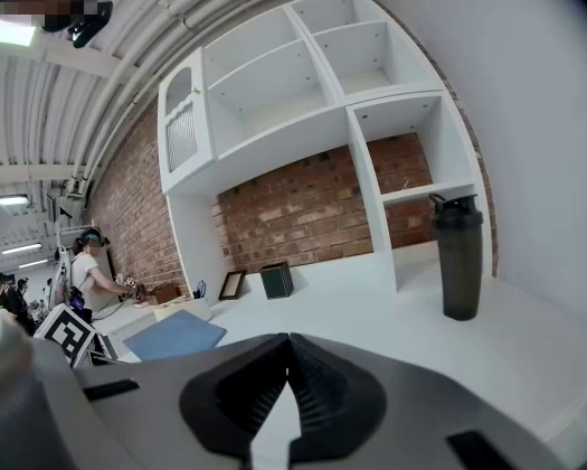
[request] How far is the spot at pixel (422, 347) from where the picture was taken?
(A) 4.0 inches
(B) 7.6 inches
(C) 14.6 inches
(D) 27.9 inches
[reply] B
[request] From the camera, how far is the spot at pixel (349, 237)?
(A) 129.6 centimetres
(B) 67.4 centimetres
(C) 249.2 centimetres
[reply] B
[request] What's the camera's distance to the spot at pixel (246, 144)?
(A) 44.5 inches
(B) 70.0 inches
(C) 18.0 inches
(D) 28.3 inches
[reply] C
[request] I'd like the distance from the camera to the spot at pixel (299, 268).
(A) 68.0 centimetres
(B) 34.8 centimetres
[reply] A
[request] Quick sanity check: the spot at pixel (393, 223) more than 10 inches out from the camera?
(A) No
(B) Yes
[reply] B
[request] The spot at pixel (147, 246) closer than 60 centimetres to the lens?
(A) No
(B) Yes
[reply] A
